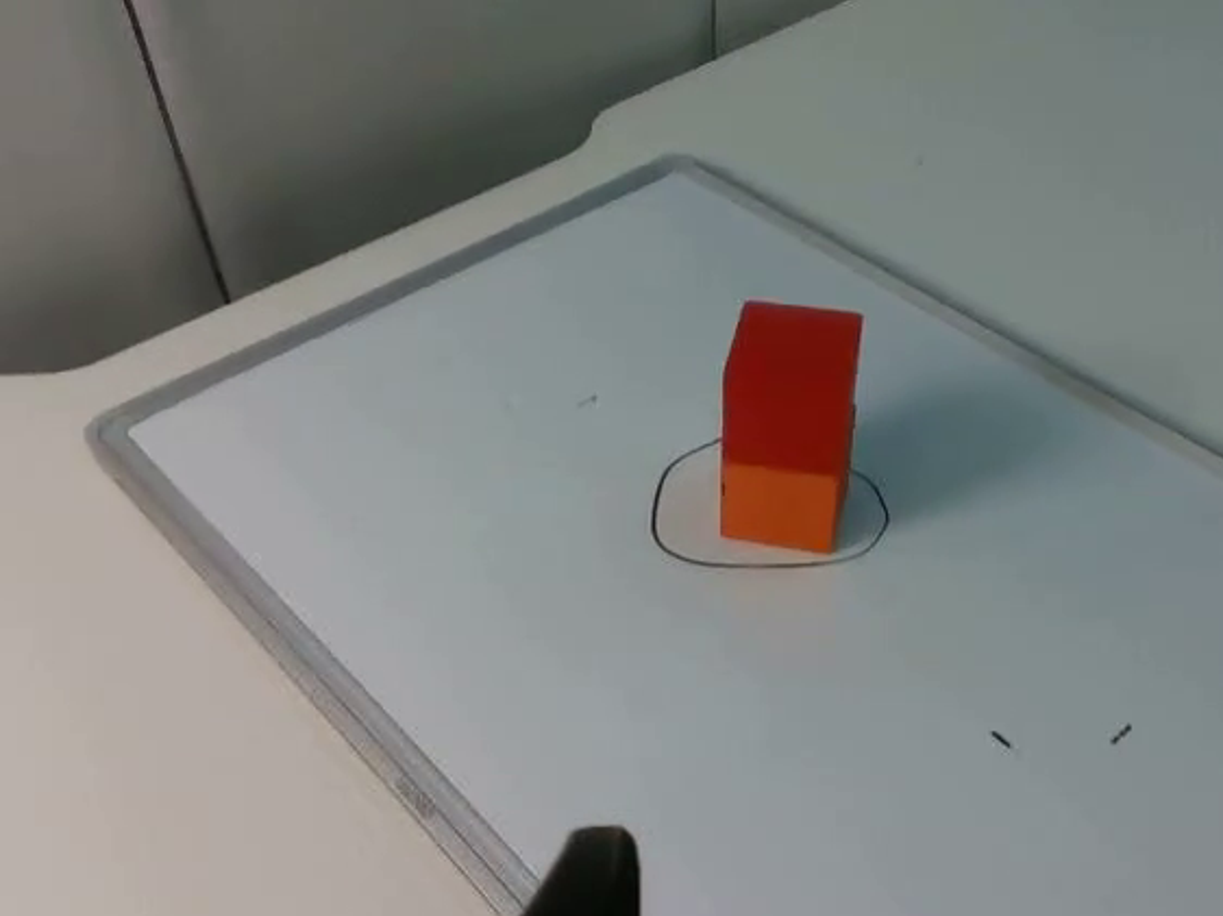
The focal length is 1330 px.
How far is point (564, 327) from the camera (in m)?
0.707
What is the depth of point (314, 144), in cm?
78.6
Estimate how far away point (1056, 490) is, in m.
0.618
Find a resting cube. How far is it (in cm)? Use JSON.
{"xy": [791, 366], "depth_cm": 52.5}
